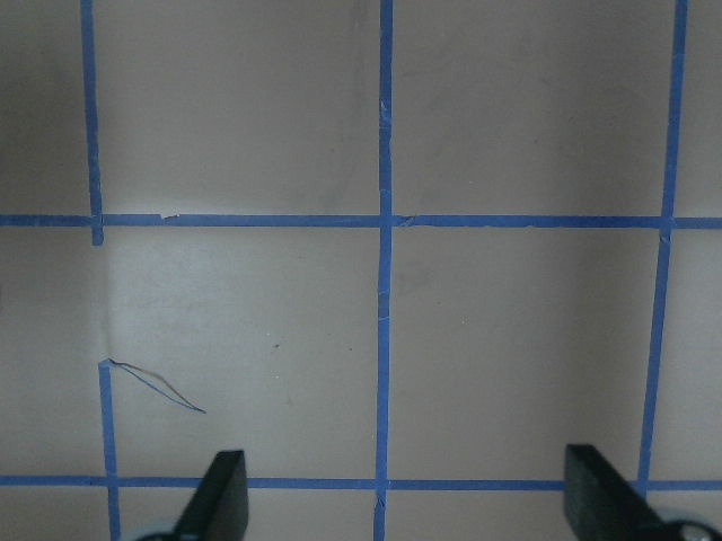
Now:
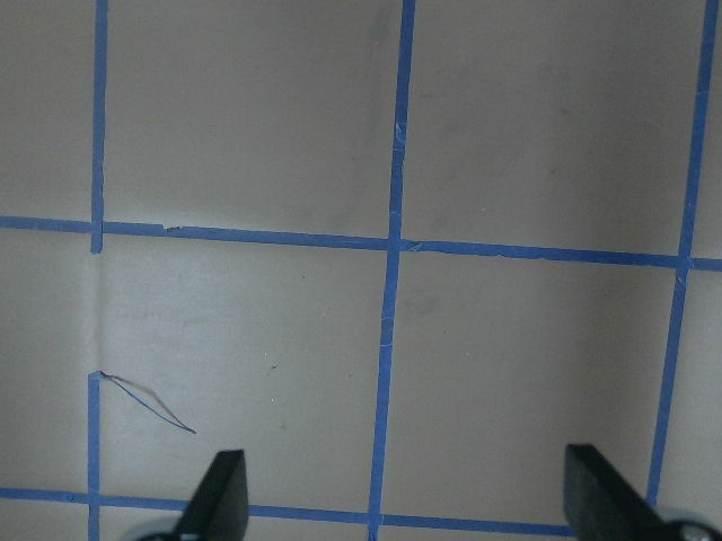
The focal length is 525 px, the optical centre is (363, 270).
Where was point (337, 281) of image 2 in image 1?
[333, 259]
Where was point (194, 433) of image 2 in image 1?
[204, 413]
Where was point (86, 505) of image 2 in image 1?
[105, 487]
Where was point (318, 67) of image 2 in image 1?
[302, 51]
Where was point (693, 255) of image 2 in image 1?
[675, 215]
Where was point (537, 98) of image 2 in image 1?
[517, 70]
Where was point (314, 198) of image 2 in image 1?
[305, 180]
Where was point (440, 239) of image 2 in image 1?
[430, 213]
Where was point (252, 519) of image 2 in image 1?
[264, 491]
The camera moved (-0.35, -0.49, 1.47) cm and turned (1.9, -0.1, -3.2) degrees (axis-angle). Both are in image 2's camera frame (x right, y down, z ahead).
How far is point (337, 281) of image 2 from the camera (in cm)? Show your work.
In image 1: (333, 259)
Lens distortion: small
Corrected for the turn = (333, 259) rotated by (-1.9, 0.1, 3.2) degrees = (334, 275)
Parallax in y = 275 - 281 = -6 px, too small to triangulate
Depth ≈ 43.5 cm
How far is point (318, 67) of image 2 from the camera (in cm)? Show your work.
In image 1: (302, 51)
Lens distortion: small
Corrected for the turn = (302, 51) rotated by (-1.9, 0.1, 3.2) degrees = (315, 68)
Parallax in x = 315 - 318 = -3 px, too small to triangulate
Depth ≈ 41.7 cm
